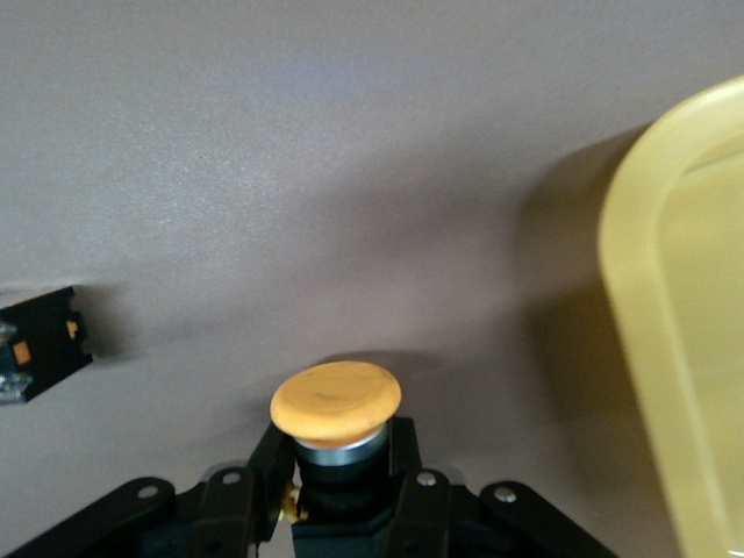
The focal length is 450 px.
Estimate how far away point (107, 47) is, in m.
0.144
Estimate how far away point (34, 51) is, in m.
0.145
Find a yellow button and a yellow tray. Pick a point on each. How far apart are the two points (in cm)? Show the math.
Yellow button: pixel (334, 403), depth ≈ 13.0 cm
Yellow tray: pixel (672, 217), depth ≈ 14.4 cm
Difference across the image ≈ 12.2 cm
Depth difference = 14.4 - 13.0 = 1.4 cm
Total distance = √(difference across the image² + depth difference²) = √(12.2² + 1.4²) = 12.3 cm
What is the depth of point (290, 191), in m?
0.151
